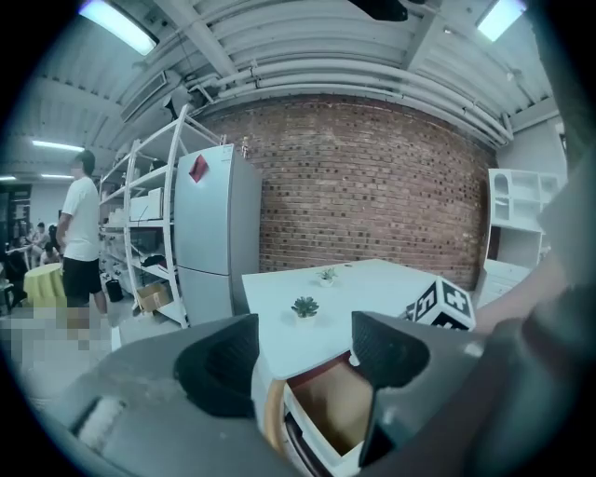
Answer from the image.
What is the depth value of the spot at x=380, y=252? 1.26m
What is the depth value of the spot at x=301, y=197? 1.29m
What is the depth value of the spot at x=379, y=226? 1.23m
